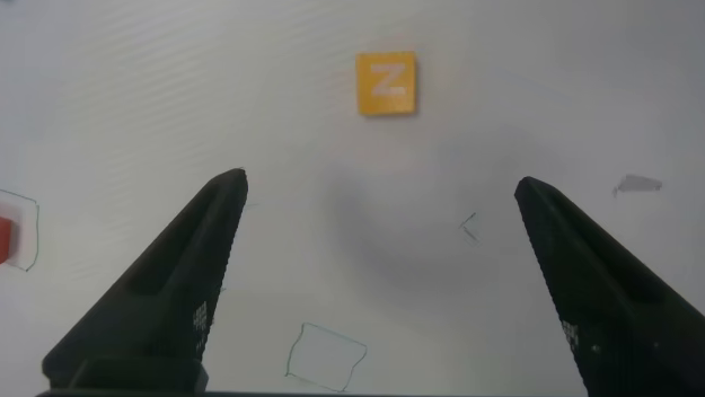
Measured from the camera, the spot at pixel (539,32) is 19.5 centimetres away.
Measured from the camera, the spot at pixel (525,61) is 20.0 centimetres away.
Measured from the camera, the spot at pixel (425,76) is 20.1 centimetres away.
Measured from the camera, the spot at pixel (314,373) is 26.4 centimetres away.
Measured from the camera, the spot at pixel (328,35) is 19.2 centimetres away.
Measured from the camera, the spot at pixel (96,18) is 18.5 centimetres away.
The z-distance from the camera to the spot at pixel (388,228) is 22.9 centimetres.
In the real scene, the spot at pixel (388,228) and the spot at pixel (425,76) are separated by 9.2 centimetres, point to point.
